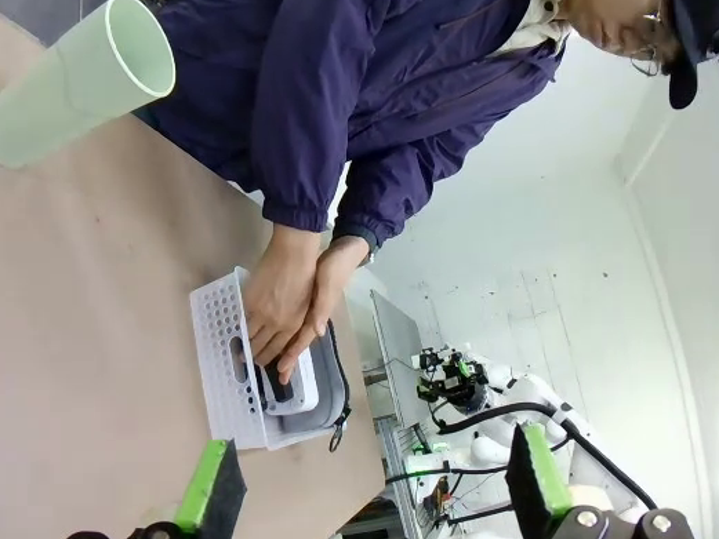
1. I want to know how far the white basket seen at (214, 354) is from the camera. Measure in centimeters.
55.1 cm
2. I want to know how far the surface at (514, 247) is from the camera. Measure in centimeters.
356.9 cm
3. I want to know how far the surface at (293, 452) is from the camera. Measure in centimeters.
72.7 cm
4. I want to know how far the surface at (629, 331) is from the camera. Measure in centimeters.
319.4 cm
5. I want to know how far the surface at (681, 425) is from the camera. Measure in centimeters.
290.2 cm
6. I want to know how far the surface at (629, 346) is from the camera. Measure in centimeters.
317.0 cm
